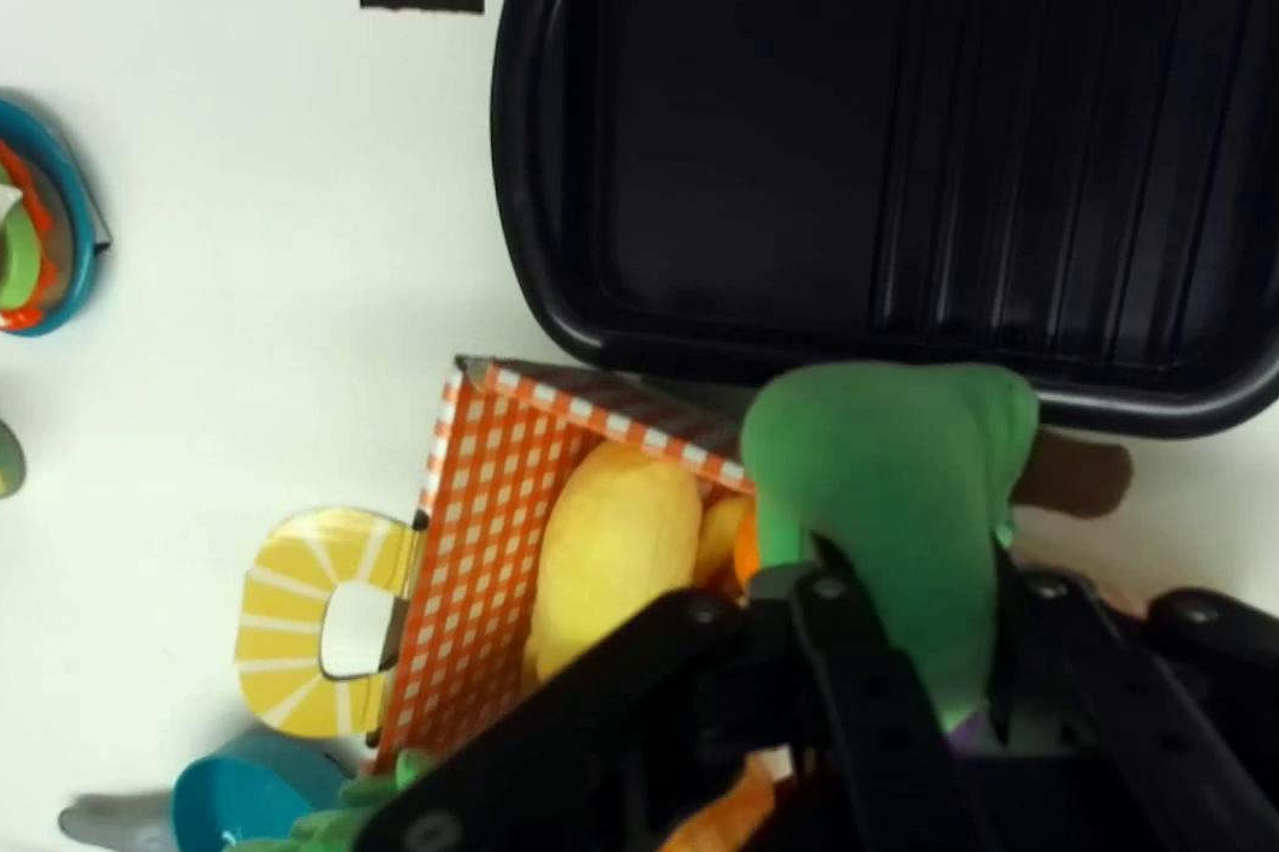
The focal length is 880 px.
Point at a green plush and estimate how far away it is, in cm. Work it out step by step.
Position in the image: (884, 443)
Opposite edges: (757, 506), (994, 553)
Size in the image = √((994 − 757)² + (553 − 506)²) = 242 px
Actual size ≈ 4.0 cm
Depth = focal length × actual size ÷ size in the image = 880 × 4.0 ÷ 242 = 14.5 cm
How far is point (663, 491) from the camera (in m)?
0.29
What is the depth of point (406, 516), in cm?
37.7
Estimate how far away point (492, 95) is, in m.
0.29
